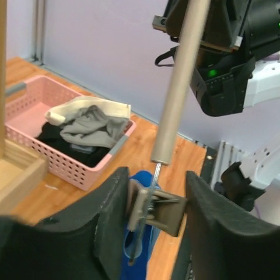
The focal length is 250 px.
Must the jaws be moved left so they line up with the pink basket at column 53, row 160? yes
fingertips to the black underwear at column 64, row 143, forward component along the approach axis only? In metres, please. 0.259 metres
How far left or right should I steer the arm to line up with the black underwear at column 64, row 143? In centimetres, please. left: 20.6 centimetres
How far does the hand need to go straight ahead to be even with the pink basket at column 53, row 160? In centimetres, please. 21.6 centimetres
